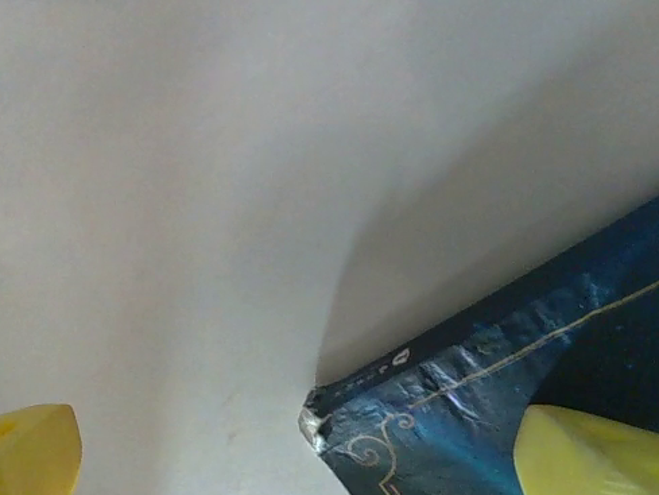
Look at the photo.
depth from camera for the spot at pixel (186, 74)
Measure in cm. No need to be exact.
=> approximately 9 cm
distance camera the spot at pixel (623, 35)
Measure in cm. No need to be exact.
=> approximately 7 cm
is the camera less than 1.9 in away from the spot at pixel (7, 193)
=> no
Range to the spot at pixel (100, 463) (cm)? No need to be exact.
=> approximately 15 cm
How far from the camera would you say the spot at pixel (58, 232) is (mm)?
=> approximately 117 mm
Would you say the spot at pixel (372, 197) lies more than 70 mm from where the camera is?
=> yes
